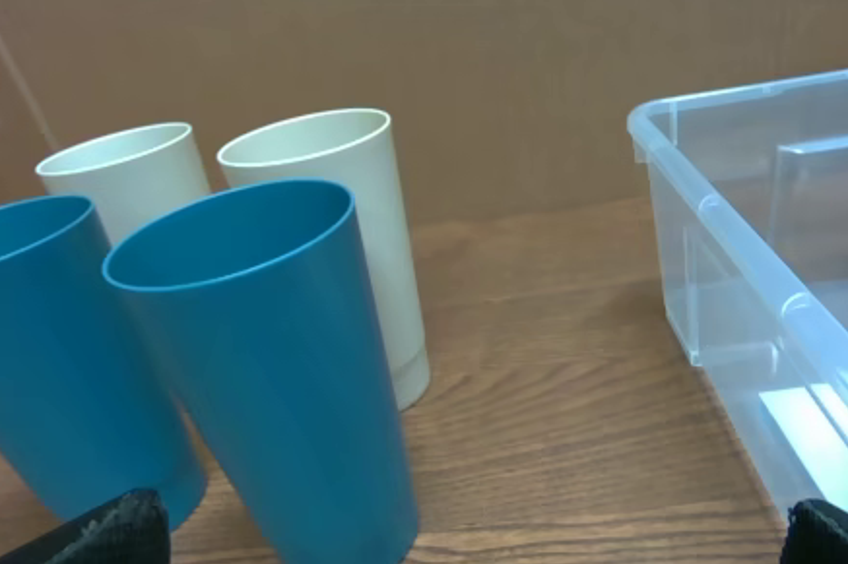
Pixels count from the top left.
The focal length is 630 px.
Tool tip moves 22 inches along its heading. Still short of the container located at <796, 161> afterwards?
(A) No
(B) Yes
(A)
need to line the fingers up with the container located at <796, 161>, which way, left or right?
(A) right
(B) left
(A)
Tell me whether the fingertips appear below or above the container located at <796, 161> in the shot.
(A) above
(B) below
(B)
